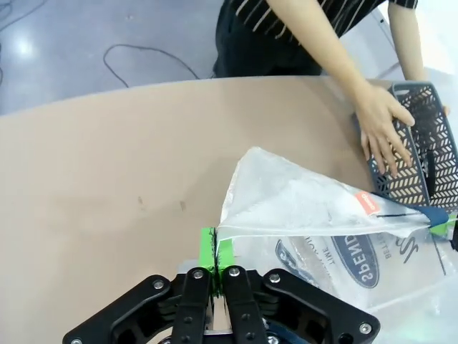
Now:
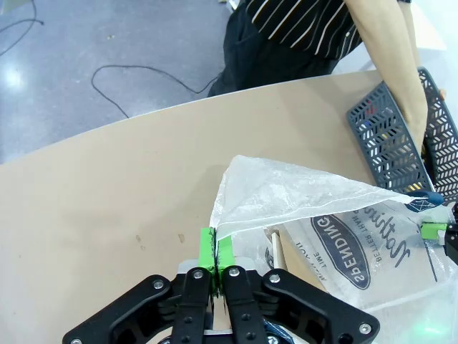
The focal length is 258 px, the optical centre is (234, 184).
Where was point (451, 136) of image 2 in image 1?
[450, 151]
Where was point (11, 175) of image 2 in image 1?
[21, 127]
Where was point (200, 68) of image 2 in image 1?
[212, 59]
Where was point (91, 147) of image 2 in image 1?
[107, 109]
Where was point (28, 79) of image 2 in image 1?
[40, 47]
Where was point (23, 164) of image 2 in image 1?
[35, 117]
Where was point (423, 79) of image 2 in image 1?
[428, 94]
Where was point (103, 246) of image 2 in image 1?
[105, 206]
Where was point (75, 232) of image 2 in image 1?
[79, 189]
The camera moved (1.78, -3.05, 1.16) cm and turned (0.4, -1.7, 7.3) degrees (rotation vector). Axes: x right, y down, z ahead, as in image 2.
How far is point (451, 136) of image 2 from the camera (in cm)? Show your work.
In image 1: (450, 151)
Lens distortion: too large to triangulate
Estimated depth ≈ 42.6 cm
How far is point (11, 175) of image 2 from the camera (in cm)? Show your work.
In image 1: (21, 127)
Lens distortion: too large to triangulate
Estimated depth ≈ 28.6 cm
